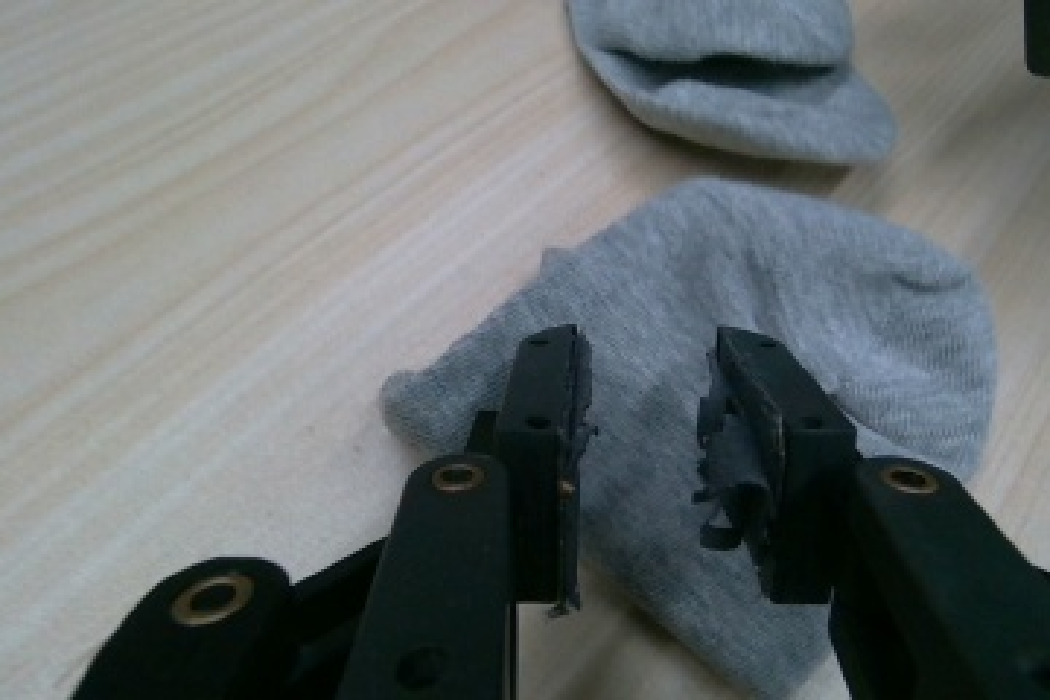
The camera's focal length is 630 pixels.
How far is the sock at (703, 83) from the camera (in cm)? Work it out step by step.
Actual size ≈ 6.7 cm
Endpoints: (605, 83), (864, 83)
Size in pixels = 864 - 605 = 259 px
Depth = focal length * actual size / size in pixels = 630 * 6.7 / 259 = 16.3 cm
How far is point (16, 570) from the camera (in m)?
0.100
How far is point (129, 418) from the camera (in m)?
0.114
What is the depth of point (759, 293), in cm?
10.4
